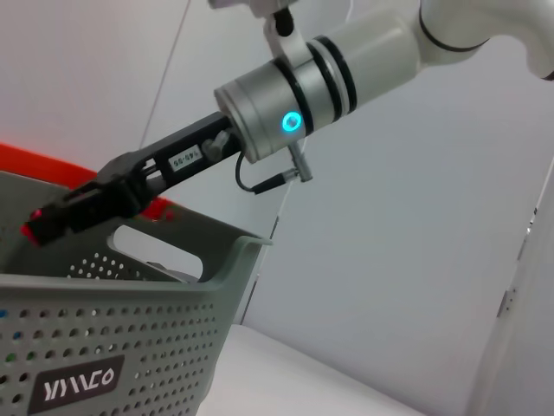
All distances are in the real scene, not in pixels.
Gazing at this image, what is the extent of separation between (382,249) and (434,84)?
0.958 ft

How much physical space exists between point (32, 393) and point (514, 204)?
0.76 m

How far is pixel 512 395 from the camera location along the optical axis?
79.6cm

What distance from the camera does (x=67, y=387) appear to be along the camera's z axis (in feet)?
0.87

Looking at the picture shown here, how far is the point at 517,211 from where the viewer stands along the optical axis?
824mm

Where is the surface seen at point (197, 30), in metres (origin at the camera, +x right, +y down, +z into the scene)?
(-0.093, -0.229, 0.671)

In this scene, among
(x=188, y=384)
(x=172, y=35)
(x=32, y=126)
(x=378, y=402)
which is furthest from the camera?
(x=378, y=402)

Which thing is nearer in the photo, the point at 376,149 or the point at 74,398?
the point at 74,398

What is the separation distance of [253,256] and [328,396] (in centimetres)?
41.1

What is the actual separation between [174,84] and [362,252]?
17.22 inches

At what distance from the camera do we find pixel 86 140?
568mm

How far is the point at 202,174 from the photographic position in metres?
0.76

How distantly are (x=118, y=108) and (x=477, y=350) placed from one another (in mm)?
632

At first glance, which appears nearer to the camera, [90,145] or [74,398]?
[74,398]

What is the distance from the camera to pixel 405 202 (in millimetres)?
891

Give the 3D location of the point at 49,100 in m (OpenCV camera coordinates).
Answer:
(-0.215, -0.107, 0.516)

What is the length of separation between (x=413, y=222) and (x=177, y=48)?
0.47 metres

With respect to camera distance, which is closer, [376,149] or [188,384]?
[188,384]

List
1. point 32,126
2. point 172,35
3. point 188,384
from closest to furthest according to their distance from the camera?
point 188,384
point 32,126
point 172,35

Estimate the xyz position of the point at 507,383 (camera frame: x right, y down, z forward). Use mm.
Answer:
(354, 259, 800)

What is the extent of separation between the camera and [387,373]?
868mm

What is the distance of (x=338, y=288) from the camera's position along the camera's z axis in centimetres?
91.8

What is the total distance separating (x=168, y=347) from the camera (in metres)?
0.34
